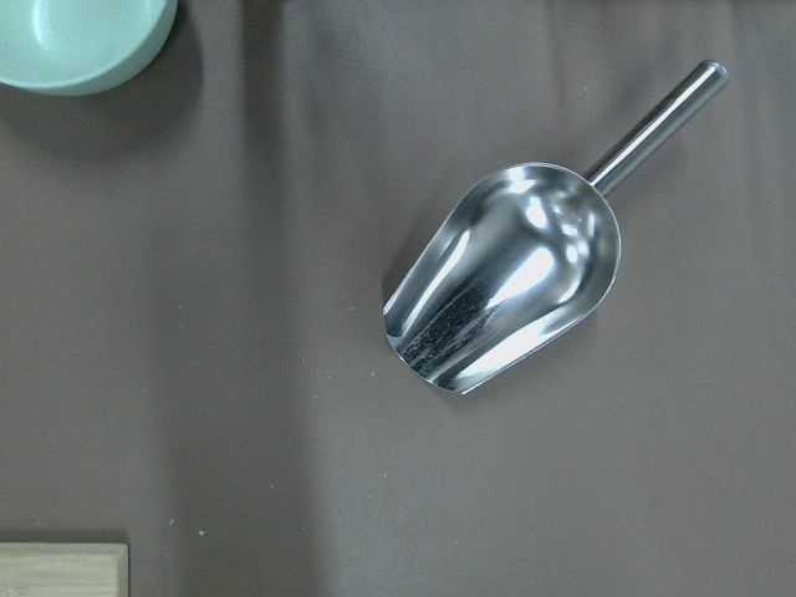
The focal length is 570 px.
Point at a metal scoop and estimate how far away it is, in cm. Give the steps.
Position in the image: (520, 261)
Opposite edges: (506, 168), (618, 259)
Span in the image = sqrt((618 - 506)^2 + (259 - 168)^2) = 144 px
Physical span ≈ 8.1 cm
Distance from the camera = focal length * physical span / span in the image = 570 * 8.1 / 144 = 32.1 cm
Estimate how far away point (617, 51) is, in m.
0.368
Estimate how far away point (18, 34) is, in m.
0.337
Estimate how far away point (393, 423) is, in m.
0.359
